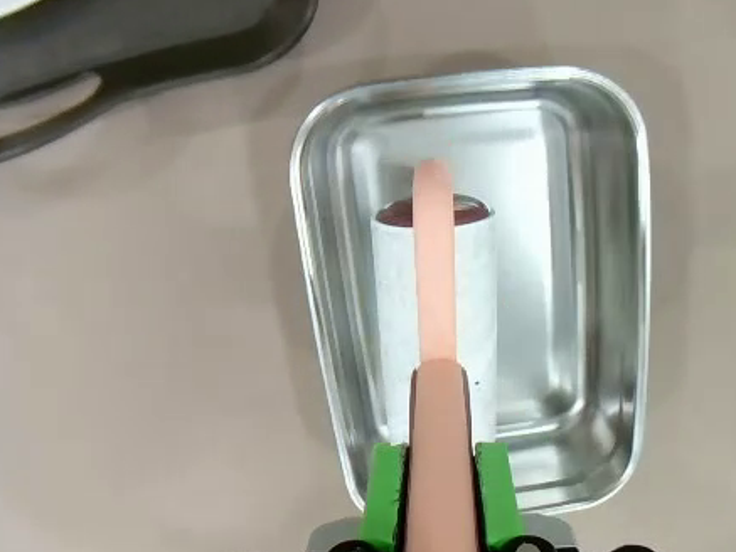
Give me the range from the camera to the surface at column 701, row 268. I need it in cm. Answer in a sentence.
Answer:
In this image, the depth of the surface at column 701, row 268 is roughly 26.8 cm.
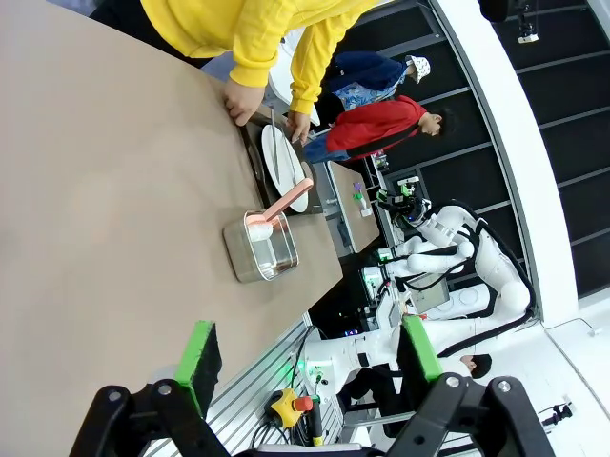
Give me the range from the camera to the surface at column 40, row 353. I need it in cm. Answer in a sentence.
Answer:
In this image, the depth of the surface at column 40, row 353 is roughly 24.0 cm.
